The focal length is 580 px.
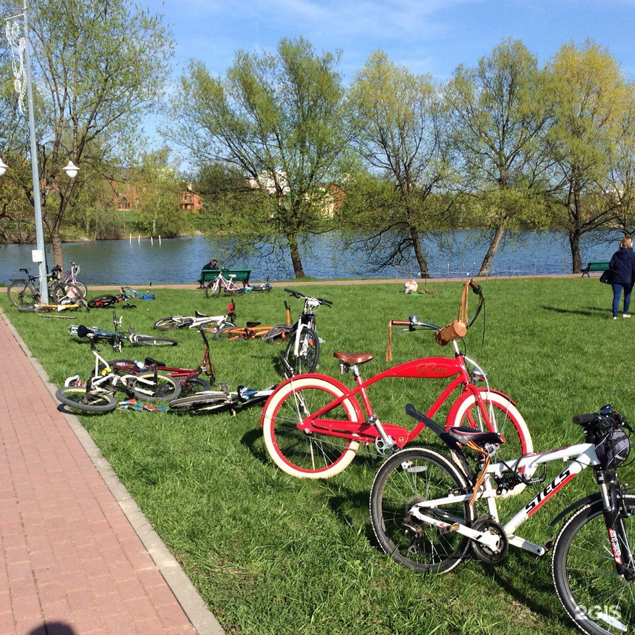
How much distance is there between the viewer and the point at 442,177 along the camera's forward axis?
2973 cm

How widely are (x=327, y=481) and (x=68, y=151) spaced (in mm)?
20781

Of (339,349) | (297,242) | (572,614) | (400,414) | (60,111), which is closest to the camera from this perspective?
(572,614)

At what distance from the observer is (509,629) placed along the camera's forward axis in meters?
2.91

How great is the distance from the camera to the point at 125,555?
140 inches

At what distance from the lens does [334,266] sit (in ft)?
119

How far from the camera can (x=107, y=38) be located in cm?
1999

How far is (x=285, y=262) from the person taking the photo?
106 feet

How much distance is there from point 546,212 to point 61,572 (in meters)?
30.4

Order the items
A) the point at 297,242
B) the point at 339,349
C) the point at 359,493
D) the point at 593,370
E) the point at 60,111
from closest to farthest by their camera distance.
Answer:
1. the point at 359,493
2. the point at 593,370
3. the point at 339,349
4. the point at 60,111
5. the point at 297,242

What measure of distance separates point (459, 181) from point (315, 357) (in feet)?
79.9

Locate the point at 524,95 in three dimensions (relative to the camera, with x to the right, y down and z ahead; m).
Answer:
(10.23, -10.98, 28.64)

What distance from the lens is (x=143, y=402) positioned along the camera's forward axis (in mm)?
6447

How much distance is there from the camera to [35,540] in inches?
148

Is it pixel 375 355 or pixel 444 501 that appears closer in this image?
pixel 444 501

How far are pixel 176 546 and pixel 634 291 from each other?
1807 cm

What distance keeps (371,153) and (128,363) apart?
25.7 meters

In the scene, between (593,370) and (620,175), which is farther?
(620,175)

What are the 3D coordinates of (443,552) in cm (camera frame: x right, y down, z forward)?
(75, 140, 346)

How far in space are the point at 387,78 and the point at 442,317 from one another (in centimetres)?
1982

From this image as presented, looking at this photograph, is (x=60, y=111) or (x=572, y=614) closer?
(x=572, y=614)

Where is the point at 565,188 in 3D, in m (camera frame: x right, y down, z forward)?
(13.09, -6.78, 30.56)

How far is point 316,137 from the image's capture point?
25969 millimetres
